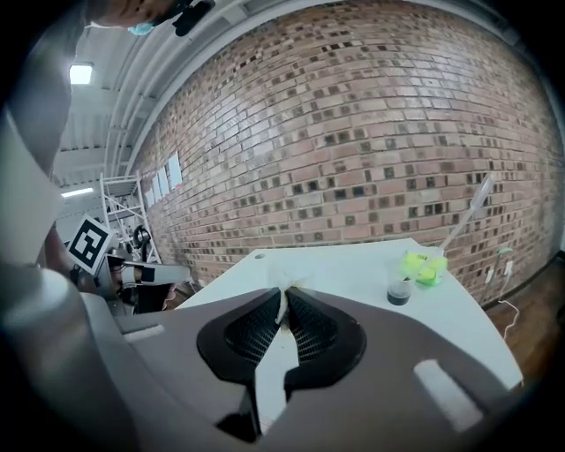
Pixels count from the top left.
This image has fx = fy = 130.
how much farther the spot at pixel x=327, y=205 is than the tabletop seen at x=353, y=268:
18.4 cm
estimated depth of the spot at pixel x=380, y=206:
48.6 cm
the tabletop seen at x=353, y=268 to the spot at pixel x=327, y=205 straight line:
29.4 cm
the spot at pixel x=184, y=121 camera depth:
79.1 cm
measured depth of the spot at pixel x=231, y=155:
69.5 cm
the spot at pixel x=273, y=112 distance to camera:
55.0 cm
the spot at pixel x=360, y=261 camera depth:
41.1 cm
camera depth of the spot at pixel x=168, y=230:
122.2 cm
